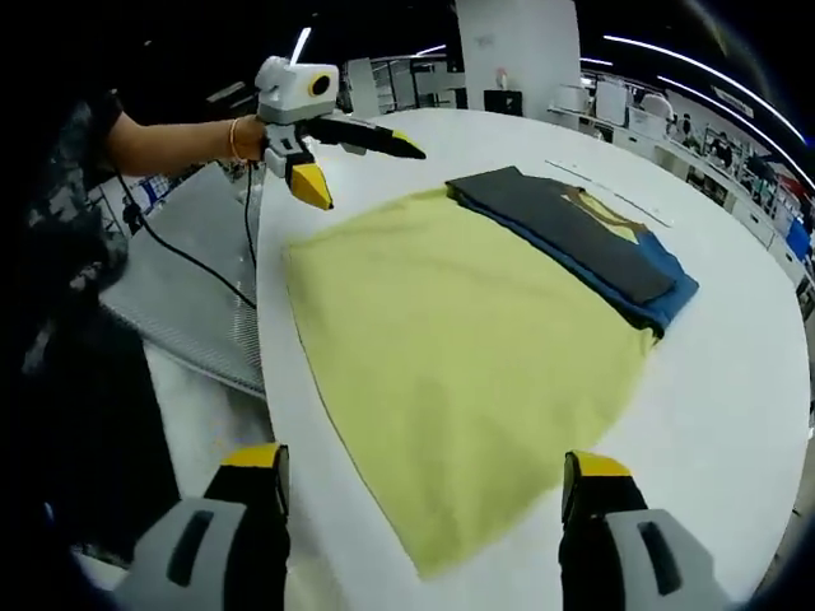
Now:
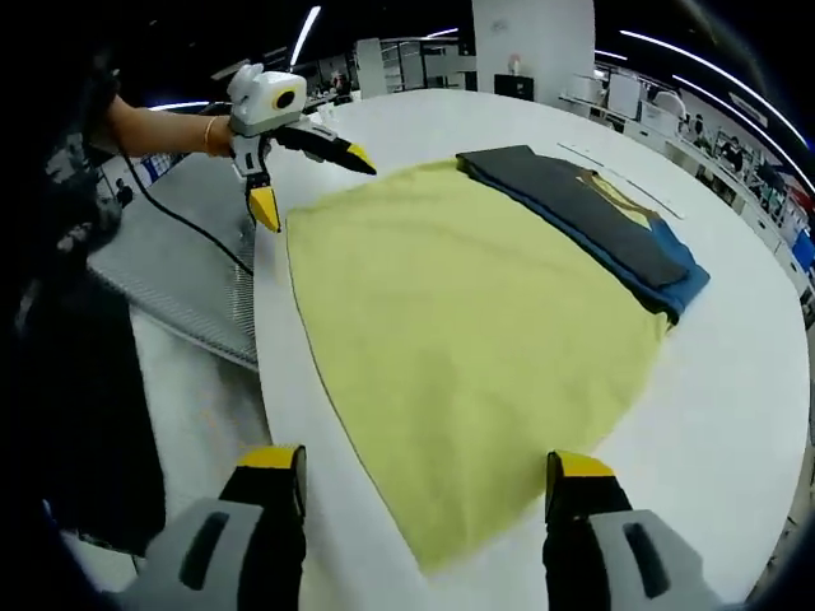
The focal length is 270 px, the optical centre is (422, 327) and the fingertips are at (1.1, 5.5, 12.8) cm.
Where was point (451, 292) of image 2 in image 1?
[442, 320]
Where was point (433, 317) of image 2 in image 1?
[426, 345]
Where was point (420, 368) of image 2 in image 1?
[415, 393]
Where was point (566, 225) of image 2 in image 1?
[551, 248]
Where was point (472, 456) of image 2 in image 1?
[466, 473]
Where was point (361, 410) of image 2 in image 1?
[360, 431]
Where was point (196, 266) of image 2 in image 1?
[201, 302]
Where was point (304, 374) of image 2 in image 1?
[307, 397]
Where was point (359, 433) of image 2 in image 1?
[360, 452]
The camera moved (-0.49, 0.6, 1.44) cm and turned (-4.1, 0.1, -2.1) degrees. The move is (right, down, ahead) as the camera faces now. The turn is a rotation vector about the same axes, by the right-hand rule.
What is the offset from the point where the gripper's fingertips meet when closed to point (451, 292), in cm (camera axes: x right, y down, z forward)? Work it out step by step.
In image 1: (442, 320)
Lens distortion: small
With the camera's turn undone = (442, 320) rotated by (4.1, -0.1, 2.1) degrees = (442, 301)
Shift in x = 442 - 451 = -9 px, too small to triangulate
Depth by eye ≈ 18.4 cm
Right of the camera = (x - centre x) · depth / focal length = (451 - 422) · 18.4 / 270 = 2.0 cm
Down from the camera = (y - centre y) · depth / focal length = (292 - 327) · 18.4 / 270 = -2.4 cm
Offset = (right, down, depth) - fingertips = (2.0, -2.4, 18.4) - (1.1, 5.5, 12.8) = (0.9, -7.9, 5.6) cm
Between the fingers? no
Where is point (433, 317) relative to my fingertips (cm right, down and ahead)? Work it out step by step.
In image 1: (426, 345)
Lens distortion: small
With the camera's turn undone = (426, 345) rotated by (4.1, -0.1, 2.1) degrees = (425, 326)
Shift in y = 326 - 317 = 9 px, too small to triangulate
Depth by eye ≈ 17.3 cm
Right of the camera = (x - centre x) · depth / focal length = (433 - 422) · 17.3 / 270 = 0.7 cm
Down from the camera = (y - centre y) · depth / focal length = (317 - 327) · 17.3 / 270 = -0.6 cm
Offset = (right, down, depth) - fingertips = (0.7, -0.6, 17.3) - (1.1, 5.5, 12.8) = (-0.4, -6.1, 4.5) cm
Between the fingers? no
